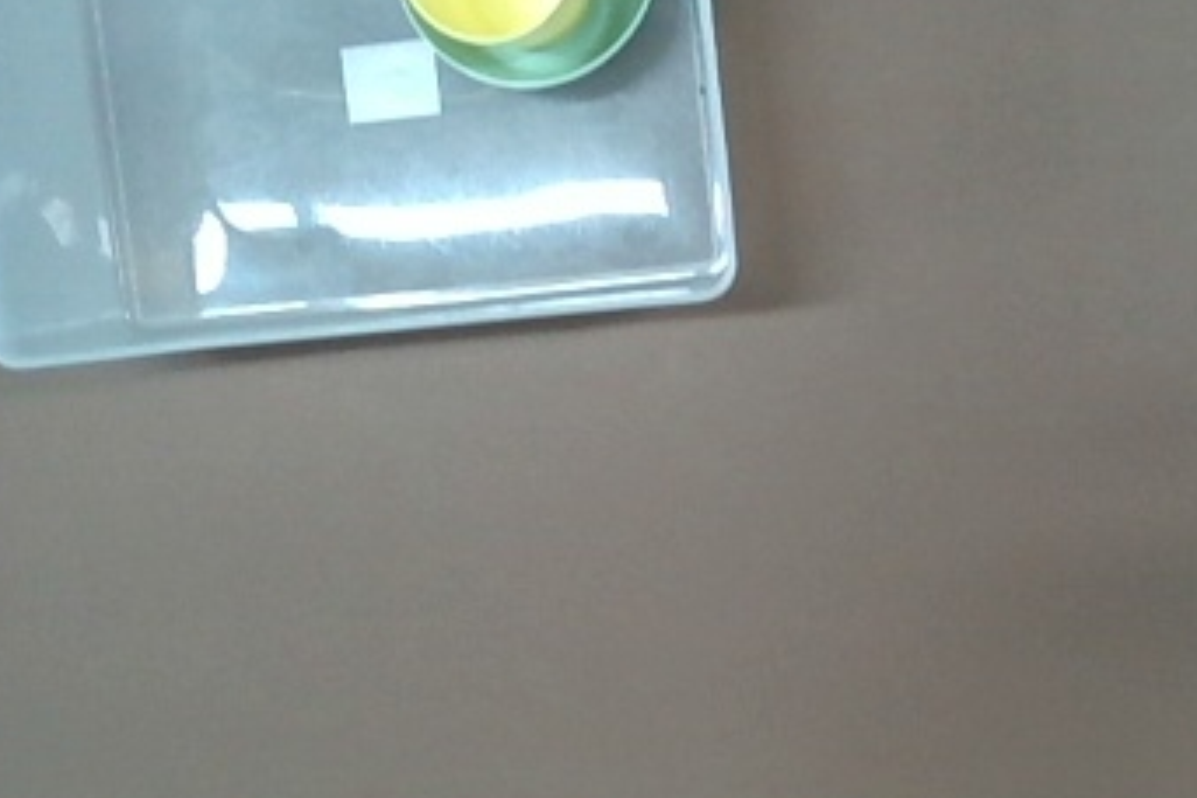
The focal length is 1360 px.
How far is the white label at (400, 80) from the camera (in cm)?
65.2
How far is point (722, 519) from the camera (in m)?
0.653
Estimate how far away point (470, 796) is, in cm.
67.0
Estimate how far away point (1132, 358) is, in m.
0.641
